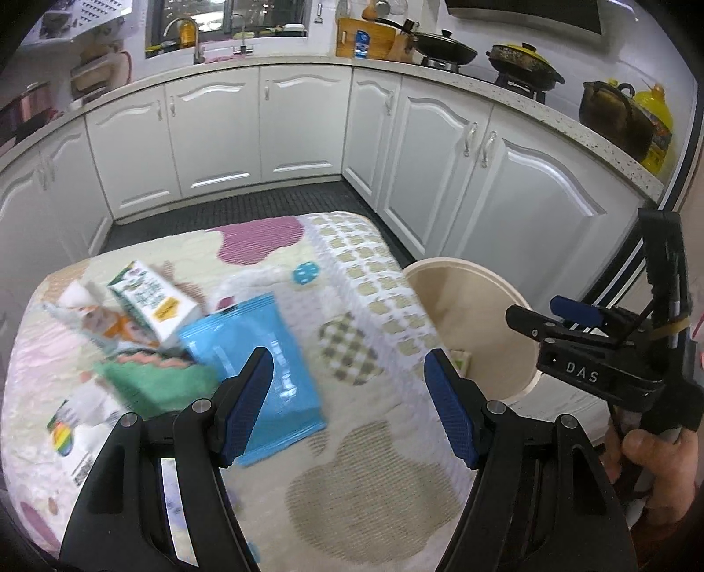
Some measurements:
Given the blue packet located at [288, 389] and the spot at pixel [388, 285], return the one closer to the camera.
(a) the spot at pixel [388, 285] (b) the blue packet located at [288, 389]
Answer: (b) the blue packet located at [288, 389]
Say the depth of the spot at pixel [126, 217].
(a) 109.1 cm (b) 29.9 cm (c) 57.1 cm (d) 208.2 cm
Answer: (a) 109.1 cm
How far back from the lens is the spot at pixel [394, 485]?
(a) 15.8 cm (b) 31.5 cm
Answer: (a) 15.8 cm
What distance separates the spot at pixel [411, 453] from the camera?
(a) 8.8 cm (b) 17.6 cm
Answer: (b) 17.6 cm
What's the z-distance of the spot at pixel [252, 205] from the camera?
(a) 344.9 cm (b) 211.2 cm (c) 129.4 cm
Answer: (c) 129.4 cm
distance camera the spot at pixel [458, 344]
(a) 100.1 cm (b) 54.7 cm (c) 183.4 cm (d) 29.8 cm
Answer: (b) 54.7 cm
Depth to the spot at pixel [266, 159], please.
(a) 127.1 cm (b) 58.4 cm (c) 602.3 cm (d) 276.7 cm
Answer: (a) 127.1 cm
